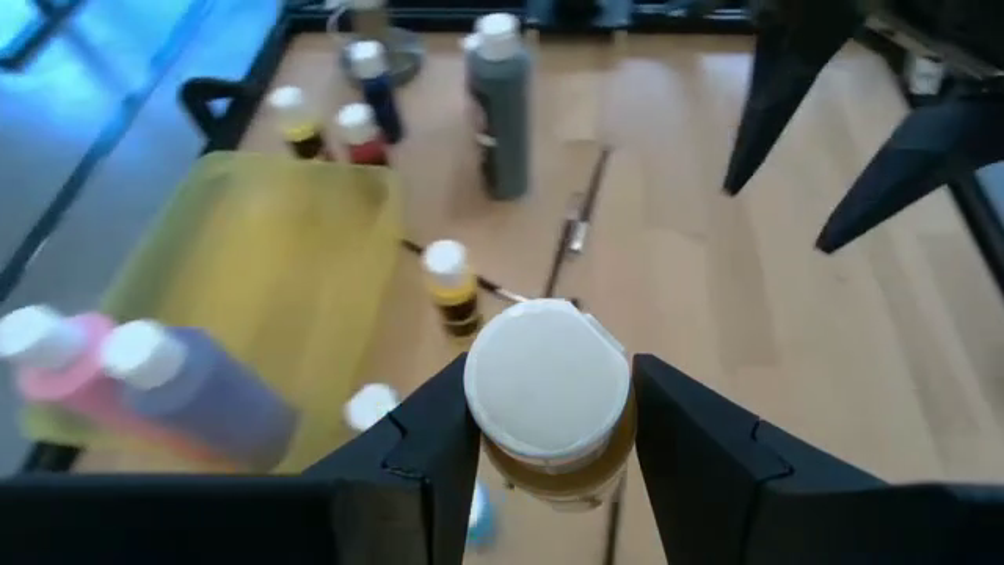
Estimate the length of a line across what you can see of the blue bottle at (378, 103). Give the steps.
Actual span ≈ 10.0 cm
Edge pixels: (363, 41), (389, 143)
Span in the image = √((389 − 363)² + (143 − 41)²) = 105 px
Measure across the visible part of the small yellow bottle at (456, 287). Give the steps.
Actual span ≈ 3.1 cm
Edge pixels: (433, 296), (475, 280)
Span in the image = √((475 − 433)² + (296 − 280)²) = 45 px
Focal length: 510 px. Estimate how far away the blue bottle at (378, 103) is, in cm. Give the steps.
Depth = focal length × actual span ÷ span in the image = 510 × 10.0 ÷ 105 = 48.6 cm
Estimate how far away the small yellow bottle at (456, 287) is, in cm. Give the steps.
Depth = focal length × actual span ÷ span in the image = 510 × 3.1 ÷ 45 = 35.1 cm
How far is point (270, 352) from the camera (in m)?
0.41
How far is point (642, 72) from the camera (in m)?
0.58
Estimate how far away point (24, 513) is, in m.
0.04
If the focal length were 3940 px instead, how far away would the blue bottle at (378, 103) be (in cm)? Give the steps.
Depth = focal length × actual span ÷ span in the image = 3940 × 10.0 ÷ 105 = 375.2 cm
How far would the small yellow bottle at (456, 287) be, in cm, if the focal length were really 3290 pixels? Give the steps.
Depth = focal length × actual span ÷ span in the image = 3290 × 3.1 ÷ 45 = 226.6 cm
